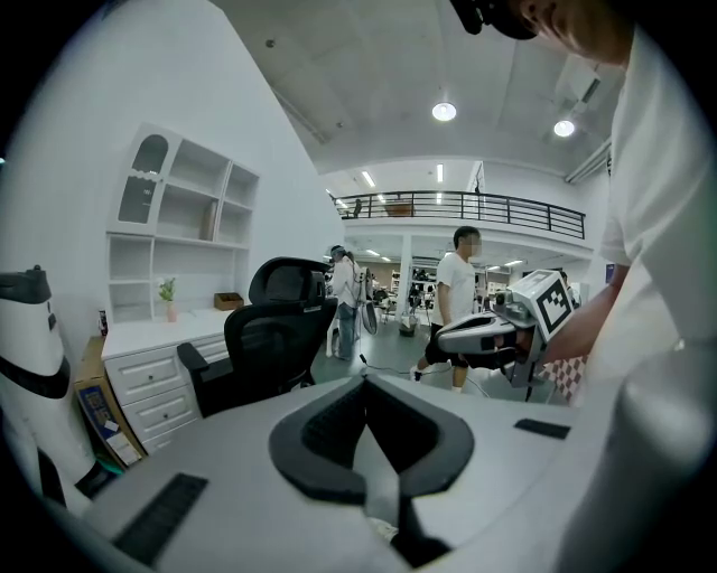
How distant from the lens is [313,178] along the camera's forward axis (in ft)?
6.769

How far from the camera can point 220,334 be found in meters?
0.750

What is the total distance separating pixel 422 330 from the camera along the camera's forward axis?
385.6 centimetres

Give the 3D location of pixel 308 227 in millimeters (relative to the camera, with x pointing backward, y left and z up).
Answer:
(-2089, 675, 778)

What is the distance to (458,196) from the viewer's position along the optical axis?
4.190 meters

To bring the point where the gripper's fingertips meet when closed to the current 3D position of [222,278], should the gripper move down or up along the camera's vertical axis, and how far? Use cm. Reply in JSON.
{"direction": "up", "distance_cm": 13.0}

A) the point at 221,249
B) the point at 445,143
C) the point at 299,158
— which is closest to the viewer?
the point at 221,249

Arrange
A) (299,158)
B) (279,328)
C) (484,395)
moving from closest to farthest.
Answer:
(279,328)
(484,395)
(299,158)

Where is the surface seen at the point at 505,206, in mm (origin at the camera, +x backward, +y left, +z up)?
(-3549, -4012, 2235)

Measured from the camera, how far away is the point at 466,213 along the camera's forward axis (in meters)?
4.066

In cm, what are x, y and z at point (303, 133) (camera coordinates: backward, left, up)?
(-469.8, 207.6, 557.8)

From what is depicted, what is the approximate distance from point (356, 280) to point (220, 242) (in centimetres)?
155.9

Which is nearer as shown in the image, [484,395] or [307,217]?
[484,395]

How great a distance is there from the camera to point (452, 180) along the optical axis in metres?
5.672

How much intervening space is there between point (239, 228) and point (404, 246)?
403.8cm

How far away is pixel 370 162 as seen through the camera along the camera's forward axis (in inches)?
196.71

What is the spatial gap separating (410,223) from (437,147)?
8.517 feet

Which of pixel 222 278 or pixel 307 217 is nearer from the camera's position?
pixel 222 278

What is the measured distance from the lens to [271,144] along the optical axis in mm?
1273

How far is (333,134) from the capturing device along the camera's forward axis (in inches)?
184.32

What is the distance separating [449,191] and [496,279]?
4.718m

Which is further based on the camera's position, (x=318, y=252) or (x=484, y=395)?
(x=318, y=252)

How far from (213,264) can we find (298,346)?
3.660ft

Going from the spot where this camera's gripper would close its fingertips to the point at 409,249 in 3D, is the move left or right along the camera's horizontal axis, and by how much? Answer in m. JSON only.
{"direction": "right", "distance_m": 1.339}

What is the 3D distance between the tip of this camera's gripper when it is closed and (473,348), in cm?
16.6

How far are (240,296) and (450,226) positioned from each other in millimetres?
4759

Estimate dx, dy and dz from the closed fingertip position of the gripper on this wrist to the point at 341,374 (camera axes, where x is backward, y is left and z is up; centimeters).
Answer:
(-175.4, 23.6, -98.2)
